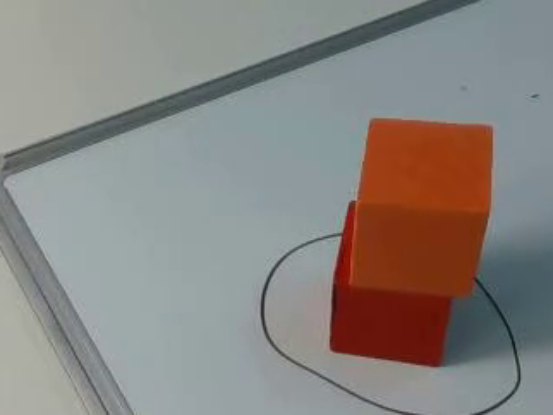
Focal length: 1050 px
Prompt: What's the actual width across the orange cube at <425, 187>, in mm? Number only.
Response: 49

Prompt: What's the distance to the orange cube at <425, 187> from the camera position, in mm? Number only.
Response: 400

